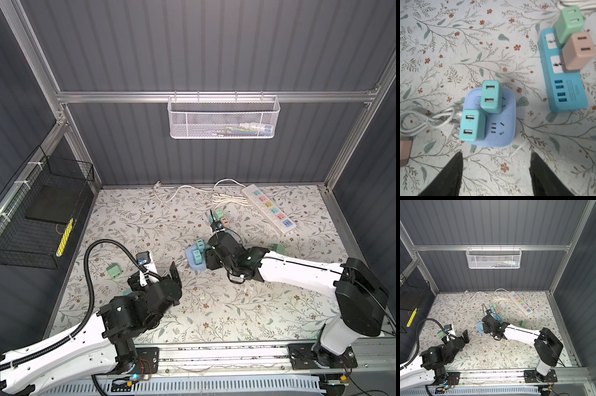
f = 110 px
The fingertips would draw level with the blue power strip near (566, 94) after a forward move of 10.0 centimeters.
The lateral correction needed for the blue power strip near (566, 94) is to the right.
